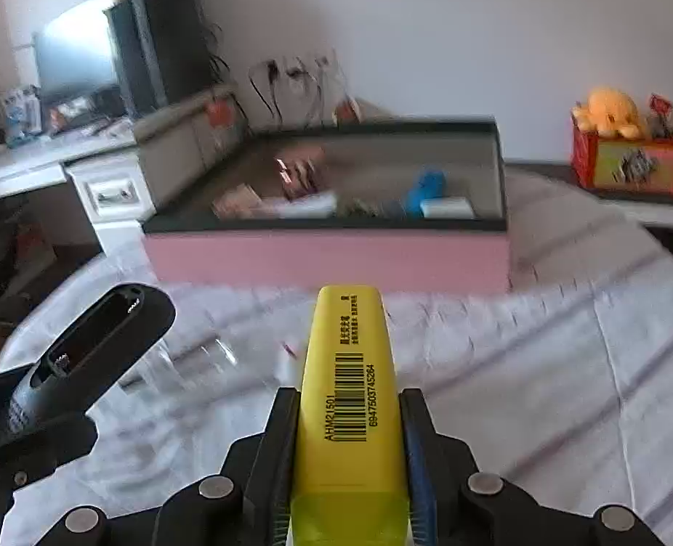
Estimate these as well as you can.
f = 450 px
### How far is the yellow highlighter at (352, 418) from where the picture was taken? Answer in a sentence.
Measured from the camera, the yellow highlighter at (352, 418) is 0.098 m away.

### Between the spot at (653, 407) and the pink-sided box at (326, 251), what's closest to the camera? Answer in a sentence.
The spot at (653, 407) and the pink-sided box at (326, 251) differ in depth, and the closer of them is the spot at (653, 407).

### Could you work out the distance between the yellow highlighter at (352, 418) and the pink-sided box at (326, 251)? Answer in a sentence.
The yellow highlighter at (352, 418) and the pink-sided box at (326, 251) are 0.204 m apart.

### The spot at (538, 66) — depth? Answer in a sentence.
The range from the camera to the spot at (538, 66) is 1.112 m.

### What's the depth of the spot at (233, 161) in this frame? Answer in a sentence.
The distance from the camera to the spot at (233, 161) is 0.466 m.

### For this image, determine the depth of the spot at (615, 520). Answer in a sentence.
The z-distance from the camera to the spot at (615, 520) is 0.059 m.

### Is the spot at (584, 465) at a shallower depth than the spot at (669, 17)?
yes

